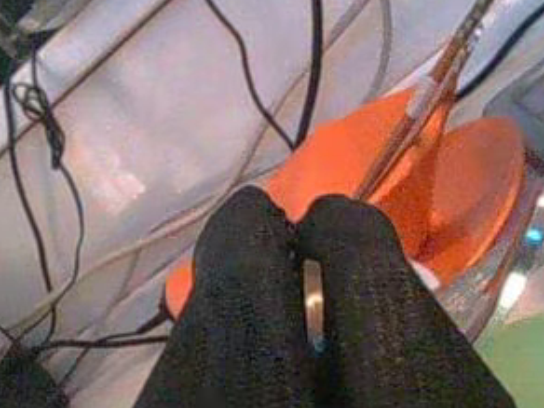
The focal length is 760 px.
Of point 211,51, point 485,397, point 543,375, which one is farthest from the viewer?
point 211,51

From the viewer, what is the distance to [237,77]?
0.57m

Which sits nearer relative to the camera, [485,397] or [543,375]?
[485,397]

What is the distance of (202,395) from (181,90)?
530 mm

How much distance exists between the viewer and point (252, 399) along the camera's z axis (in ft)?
0.21

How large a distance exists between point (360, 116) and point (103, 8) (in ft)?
0.71

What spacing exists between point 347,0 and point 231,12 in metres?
0.09

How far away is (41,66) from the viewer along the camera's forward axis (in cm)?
56.8

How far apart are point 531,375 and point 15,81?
45.3 cm

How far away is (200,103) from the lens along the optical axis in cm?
58.1

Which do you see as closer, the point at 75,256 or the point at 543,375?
the point at 543,375

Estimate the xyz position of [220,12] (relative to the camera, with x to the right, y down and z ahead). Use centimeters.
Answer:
(-3.8, -14.0, 54.7)

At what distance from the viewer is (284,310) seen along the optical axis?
2.85 inches

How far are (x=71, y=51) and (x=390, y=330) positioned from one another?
537mm

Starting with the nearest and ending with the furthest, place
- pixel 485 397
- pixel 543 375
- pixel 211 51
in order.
pixel 485 397
pixel 543 375
pixel 211 51

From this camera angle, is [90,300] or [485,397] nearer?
[485,397]

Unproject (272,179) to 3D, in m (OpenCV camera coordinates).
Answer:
(0.000, -0.016, 0.493)

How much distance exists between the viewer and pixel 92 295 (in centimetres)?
63.4

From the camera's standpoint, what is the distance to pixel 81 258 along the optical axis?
0.63m

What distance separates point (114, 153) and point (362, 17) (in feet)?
0.73

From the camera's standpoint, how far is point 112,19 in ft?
1.82

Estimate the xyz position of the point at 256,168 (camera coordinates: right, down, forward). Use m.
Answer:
(-0.013, -0.027, 0.582)

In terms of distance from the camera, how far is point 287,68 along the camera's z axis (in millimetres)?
565
